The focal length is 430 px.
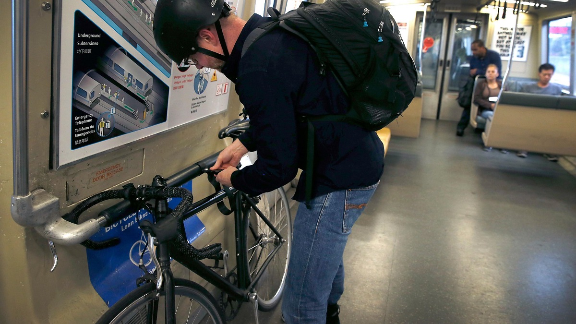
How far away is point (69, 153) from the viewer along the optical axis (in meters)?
1.47

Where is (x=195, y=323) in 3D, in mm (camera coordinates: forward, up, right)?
(1977, -735, -422)

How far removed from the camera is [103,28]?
1475 mm

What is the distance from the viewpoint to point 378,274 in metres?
3.35

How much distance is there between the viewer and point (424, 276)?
3344 millimetres

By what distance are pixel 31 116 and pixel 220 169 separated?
30.1 inches

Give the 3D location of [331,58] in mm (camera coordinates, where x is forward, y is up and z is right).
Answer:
(1404, 333, 142)

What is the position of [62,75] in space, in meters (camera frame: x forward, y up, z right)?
(1.35, 0.27, -0.70)

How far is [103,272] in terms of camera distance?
5.85 ft

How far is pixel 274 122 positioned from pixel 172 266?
4.02ft

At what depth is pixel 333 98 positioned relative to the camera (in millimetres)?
1466

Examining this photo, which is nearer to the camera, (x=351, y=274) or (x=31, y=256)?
(x=31, y=256)

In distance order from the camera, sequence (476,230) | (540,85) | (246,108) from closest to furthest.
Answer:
(246,108) < (476,230) < (540,85)

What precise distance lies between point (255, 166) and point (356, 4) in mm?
645

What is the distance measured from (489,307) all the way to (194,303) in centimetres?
215

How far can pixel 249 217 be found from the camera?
244cm

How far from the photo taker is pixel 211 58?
58.1 inches

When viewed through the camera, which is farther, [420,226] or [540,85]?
[540,85]

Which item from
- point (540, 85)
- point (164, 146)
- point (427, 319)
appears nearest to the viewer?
point (164, 146)

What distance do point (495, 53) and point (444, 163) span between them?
11.9ft

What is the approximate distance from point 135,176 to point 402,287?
2147mm

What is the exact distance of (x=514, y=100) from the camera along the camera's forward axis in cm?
614

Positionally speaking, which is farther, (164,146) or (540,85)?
(540,85)
